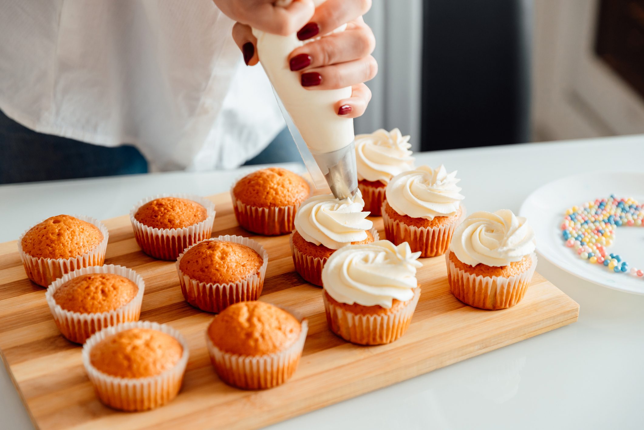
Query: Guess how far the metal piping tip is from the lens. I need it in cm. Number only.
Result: 72.0
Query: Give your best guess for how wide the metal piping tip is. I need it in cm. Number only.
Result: 2.6
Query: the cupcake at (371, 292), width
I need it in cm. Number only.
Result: 7.1
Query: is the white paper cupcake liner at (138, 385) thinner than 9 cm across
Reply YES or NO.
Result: YES
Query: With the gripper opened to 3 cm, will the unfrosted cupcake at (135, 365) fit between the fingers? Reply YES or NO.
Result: NO
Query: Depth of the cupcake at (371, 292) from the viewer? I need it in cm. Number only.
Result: 65.4
